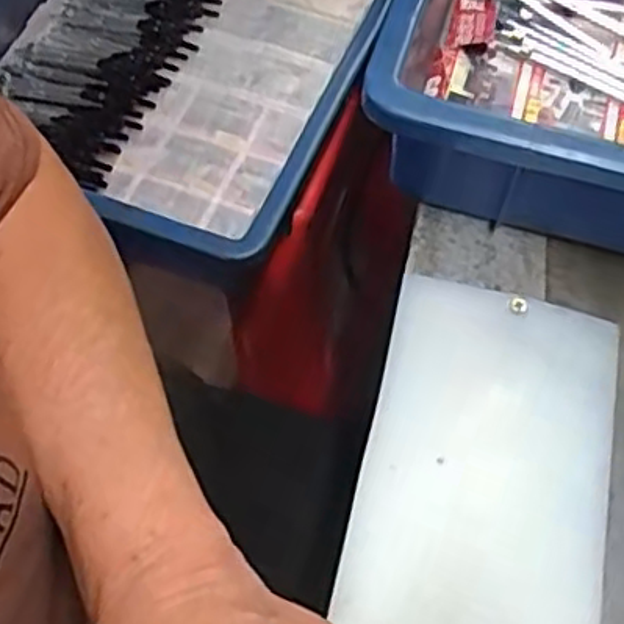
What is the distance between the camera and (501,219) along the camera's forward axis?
39.9 cm

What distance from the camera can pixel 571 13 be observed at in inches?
18.00

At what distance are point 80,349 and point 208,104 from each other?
37.1 centimetres

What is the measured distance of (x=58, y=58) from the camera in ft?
2.082

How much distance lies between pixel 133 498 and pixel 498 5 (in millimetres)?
326

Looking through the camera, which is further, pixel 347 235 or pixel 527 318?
pixel 347 235

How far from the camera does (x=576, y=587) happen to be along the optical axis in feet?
1.071

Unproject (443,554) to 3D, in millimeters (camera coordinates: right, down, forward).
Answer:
(48, 89, 331)

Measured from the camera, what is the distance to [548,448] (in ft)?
1.135

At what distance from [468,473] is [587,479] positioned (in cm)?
4.4

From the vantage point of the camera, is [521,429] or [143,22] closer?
[521,429]

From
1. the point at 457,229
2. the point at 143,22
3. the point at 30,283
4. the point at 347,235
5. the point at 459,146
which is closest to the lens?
the point at 30,283

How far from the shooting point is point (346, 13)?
69.0 centimetres

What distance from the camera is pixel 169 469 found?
291 millimetres

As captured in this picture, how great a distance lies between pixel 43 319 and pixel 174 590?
107 millimetres

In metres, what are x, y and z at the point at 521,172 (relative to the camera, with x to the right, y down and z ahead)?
(0.084, -0.056, 0.349)

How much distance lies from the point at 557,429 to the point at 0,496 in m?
0.207

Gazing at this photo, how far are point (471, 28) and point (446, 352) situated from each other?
186 mm

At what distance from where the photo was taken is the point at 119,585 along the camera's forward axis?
0.267 m

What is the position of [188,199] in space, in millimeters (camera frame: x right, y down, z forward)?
(-87, -79, 608)

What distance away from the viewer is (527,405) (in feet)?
1.160

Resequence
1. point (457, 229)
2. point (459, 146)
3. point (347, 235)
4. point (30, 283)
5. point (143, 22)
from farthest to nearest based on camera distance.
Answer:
point (347, 235), point (143, 22), point (457, 229), point (459, 146), point (30, 283)

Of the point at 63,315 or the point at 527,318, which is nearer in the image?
the point at 63,315
